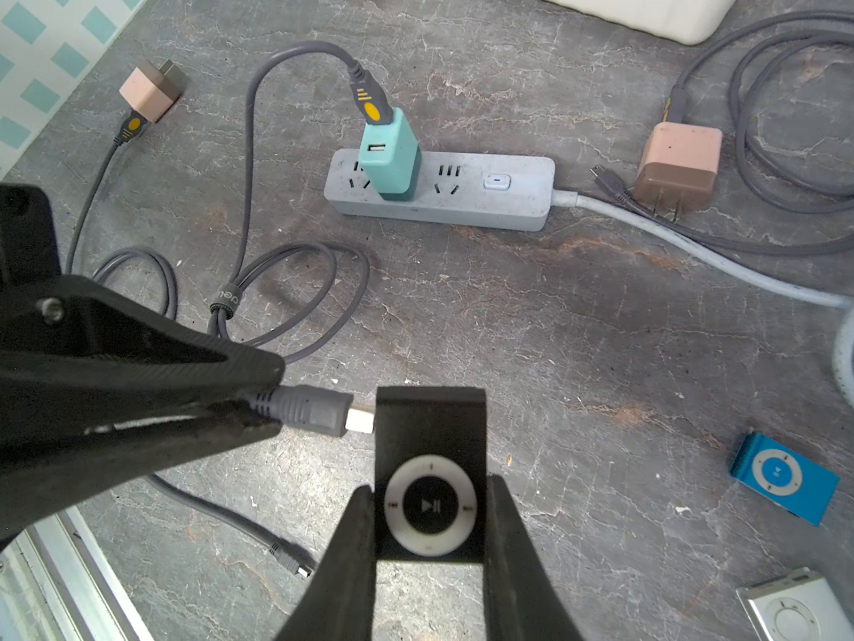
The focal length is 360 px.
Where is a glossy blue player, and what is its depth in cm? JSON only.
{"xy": [783, 478], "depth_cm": 19.6}
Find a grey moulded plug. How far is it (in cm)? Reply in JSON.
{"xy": [312, 413], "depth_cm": 9.4}
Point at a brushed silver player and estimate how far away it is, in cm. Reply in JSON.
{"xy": [786, 610], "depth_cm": 18.5}
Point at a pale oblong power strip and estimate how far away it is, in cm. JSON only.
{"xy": [469, 194], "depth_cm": 25.9}
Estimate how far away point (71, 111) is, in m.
0.436
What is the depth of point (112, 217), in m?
0.378
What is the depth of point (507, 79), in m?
0.306
